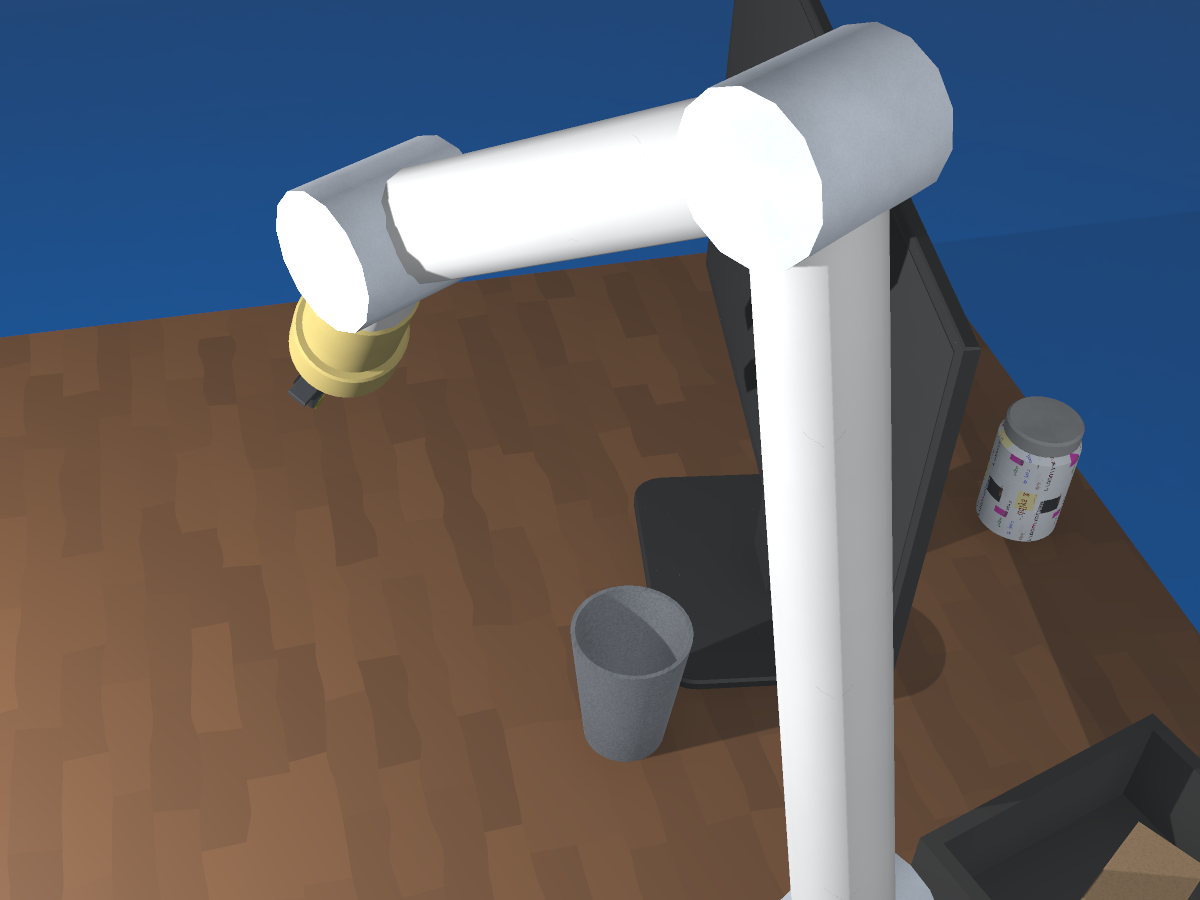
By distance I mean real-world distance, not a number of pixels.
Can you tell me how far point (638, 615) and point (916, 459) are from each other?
34.1cm

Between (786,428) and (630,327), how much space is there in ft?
2.73

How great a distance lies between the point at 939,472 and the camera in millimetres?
699

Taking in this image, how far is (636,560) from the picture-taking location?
1168 mm

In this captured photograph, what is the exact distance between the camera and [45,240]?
2.99 meters

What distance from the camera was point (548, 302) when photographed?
4.656 feet

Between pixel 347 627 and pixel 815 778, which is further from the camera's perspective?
pixel 347 627

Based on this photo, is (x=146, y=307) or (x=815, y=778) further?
(x=146, y=307)

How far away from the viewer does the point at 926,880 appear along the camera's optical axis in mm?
909

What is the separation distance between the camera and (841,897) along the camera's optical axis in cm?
71.1

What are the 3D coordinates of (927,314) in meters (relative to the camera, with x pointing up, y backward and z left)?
(0.064, -0.695, -0.155)

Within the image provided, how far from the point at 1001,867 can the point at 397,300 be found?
1.922 feet

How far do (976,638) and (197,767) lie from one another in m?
0.58

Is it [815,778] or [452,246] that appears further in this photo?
[815,778]

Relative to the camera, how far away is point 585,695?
987 mm

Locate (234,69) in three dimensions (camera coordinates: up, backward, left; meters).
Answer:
(0.921, -3.548, 0.885)

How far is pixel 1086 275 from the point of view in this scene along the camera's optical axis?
3042mm

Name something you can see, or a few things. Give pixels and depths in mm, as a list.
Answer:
- cup (630, 648): 1034 mm
